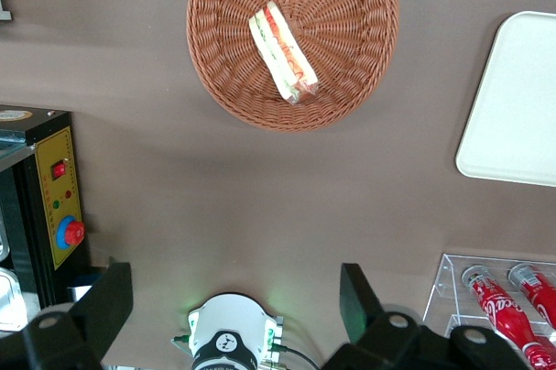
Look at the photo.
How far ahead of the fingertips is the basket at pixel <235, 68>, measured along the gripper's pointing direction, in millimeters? Around 423 millimeters forward.
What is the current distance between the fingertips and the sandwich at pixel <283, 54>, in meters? Close to 0.362 meters.
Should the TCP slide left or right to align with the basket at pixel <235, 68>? Left, judging by the image.
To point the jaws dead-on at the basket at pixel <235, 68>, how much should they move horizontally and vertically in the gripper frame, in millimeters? Shift 32 millimeters left and 121 millimeters up.
